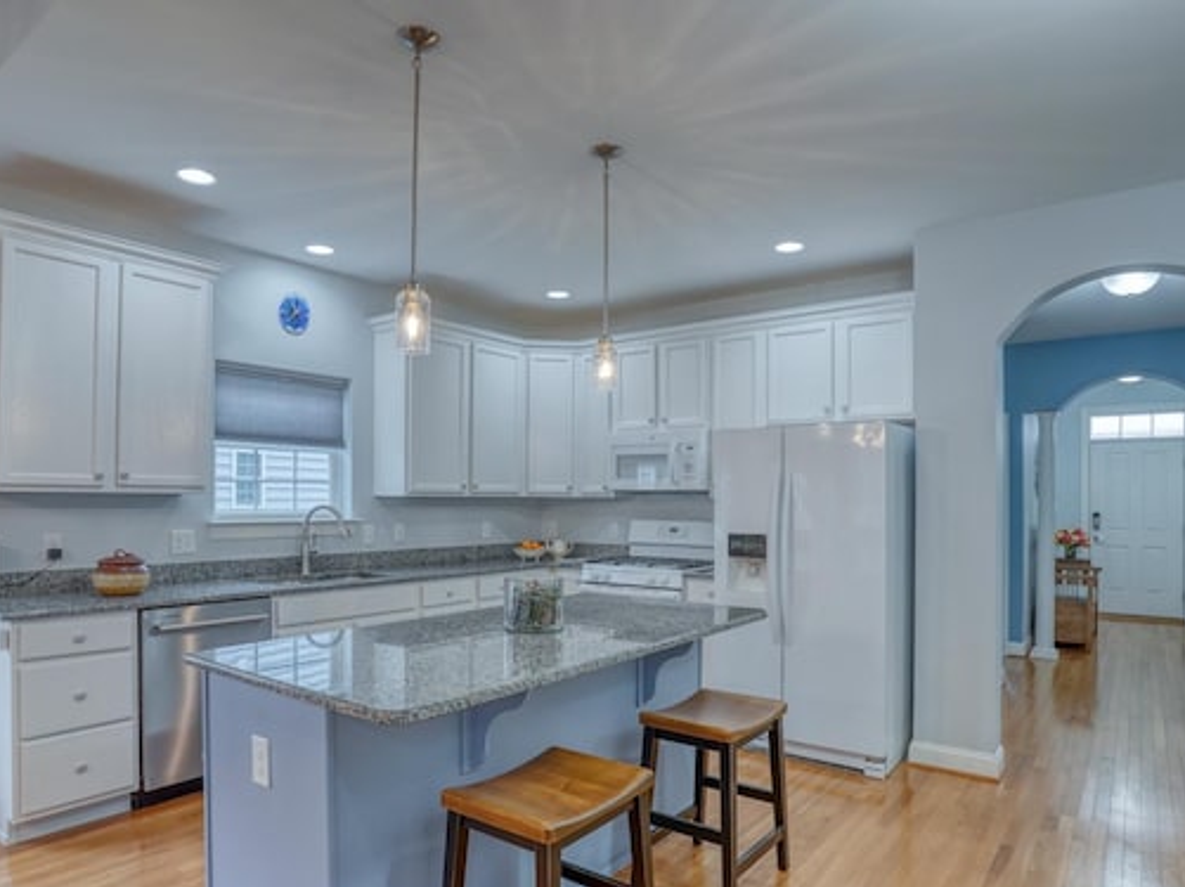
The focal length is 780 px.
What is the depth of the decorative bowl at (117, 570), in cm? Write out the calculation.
Edges: (91, 575), (149, 575)
Actual span ≈ 24.8 cm
Apparent span = 149 - 91 = 58 px
Distance = focal length × actual span / apparent span = 780 × 24.8 / 58 = 333.5 cm
